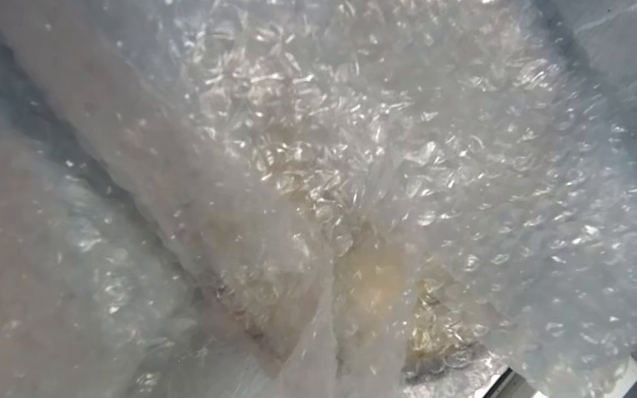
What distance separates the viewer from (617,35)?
171 mm

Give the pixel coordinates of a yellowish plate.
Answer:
[377,279]

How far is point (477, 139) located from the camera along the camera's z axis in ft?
0.500

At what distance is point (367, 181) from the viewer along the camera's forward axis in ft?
0.488

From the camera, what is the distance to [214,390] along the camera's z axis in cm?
16.4

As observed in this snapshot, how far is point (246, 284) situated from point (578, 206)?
0.122 meters

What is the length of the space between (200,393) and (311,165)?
0.096 metres

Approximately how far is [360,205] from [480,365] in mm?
92

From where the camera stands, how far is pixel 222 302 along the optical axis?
0.162m

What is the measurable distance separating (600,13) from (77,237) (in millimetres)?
204

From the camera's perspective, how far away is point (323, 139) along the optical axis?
0.144 m

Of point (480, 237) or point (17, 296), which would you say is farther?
point (480, 237)

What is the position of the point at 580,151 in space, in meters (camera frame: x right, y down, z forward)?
(0.096, -0.016, 0.152)

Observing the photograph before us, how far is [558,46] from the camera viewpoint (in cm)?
16.7

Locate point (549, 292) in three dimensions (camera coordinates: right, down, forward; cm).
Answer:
(7.5, 2.9, 13.0)

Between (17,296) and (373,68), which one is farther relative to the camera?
(373,68)

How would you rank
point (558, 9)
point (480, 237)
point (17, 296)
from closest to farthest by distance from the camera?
point (17, 296)
point (480, 237)
point (558, 9)

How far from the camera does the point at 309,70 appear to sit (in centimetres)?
13.6
